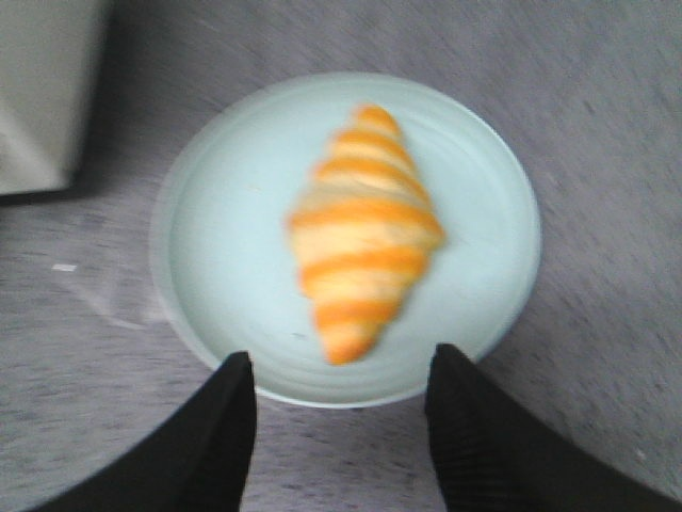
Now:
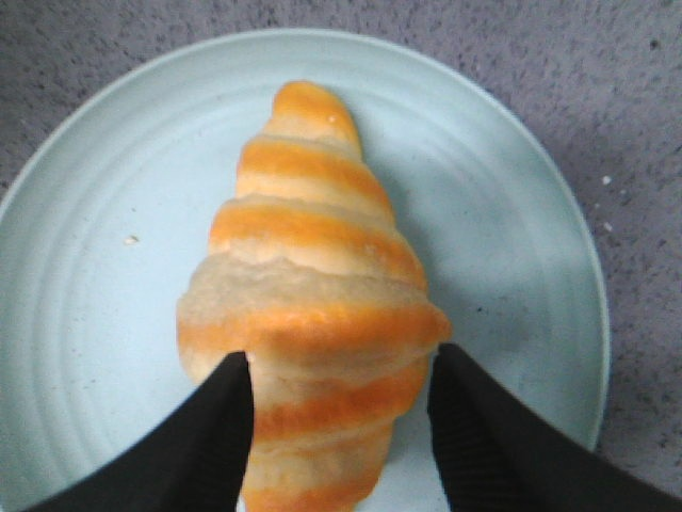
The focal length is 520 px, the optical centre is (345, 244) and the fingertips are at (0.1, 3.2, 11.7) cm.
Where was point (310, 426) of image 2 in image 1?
[362, 265]
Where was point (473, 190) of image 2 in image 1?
[467, 175]
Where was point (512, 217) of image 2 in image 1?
[488, 190]
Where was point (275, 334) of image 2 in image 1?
[351, 213]
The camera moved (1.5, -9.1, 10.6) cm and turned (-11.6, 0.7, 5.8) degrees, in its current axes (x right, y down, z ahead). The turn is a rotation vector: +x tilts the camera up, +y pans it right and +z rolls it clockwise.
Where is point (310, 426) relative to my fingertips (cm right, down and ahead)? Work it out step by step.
Same point in image 1: (362, 265)
Lens distortion: small
Without the rotation = (362, 265) rotated by (11.6, -0.7, -5.8) degrees = (352, 158)
Parallax in y = 158 - 426 = -268 px
Pixels from centre = 158 - 244 = -86 px
Depth = (focal length × move down - pixels from centre × move ahead) / parallax = (520 × (-9.1) - (-86) × 10.6) / (-268) = (-4732 - (-911.6)) / (-268) = -3820.4 / (-268) = 14.3 cm
Right of the camera = (x - centre x) × depth / focal length = (310 - 345) × 14.3 / 520 = -1.0 cm
Down from the camera = (y - centre y) × depth / focal length = (426 - 244) × 14.3 / 520 = 5.0 cm
From the fingertips = (right, down, depth) - fingertips = (-1.0, 5.0, 14.3) - (0.1, 3.2, 11.7) = (-1.1, 1.8, 2.6) cm
Between the fingers? no
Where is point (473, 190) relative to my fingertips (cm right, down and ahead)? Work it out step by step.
Same point in image 1: (467, 175)
Lens distortion: small
Without the rotation = (467, 175) rotated by (11.6, -0.7, -5.8) degrees = (453, 51)
Parallax in y = 51 - 190 = -139 px
Pixels from centre = 51 - 244 = -193 px
Depth = (focal length × move down - pixels from centre × move ahead) / parallax = (520 × (-9.1) - (-193) × 10.6) / (-139) = (-4732 - (-2045.8)) / (-139) = -2686.2 / (-139) = 19.3 cm
Right of the camera = (x - centre x) × depth / focal length = (473 - 345) × 19.3 / 520 = 4.8 cm
Down from the camera = (y - centre y) × depth / focal length = (190 - 244) × 19.3 / 520 = -2.0 cm
From the fingertips = (right, down, depth) - fingertips = (4.8, -2.0, 19.3) - (0.1, 3.2, 11.7) = (4.7, -5.2, 7.6) cm
Between the fingers? no
